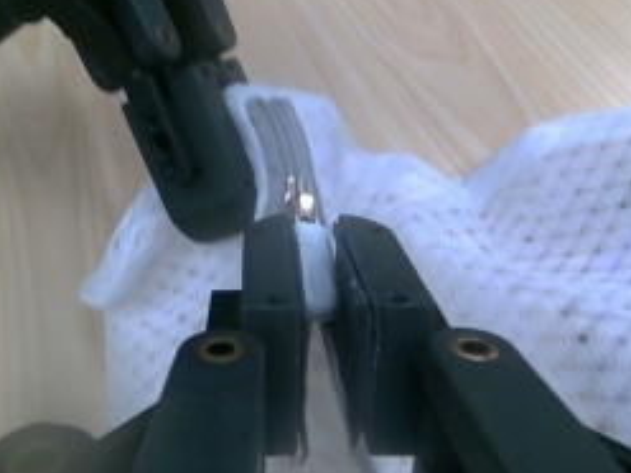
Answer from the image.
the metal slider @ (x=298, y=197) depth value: 5 inches
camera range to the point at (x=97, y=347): 7 inches
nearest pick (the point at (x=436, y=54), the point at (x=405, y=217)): The point at (x=405, y=217)
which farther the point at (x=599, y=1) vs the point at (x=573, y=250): The point at (x=599, y=1)
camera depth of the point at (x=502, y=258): 7 inches
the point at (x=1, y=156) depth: 8 inches
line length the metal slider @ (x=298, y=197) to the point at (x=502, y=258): 3 inches
